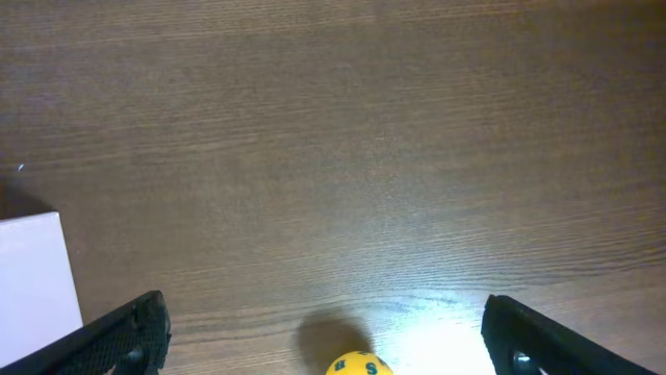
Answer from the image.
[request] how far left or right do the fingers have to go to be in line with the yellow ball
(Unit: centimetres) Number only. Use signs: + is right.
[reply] +2.1
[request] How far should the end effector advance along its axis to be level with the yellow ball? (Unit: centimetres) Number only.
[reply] 13.1
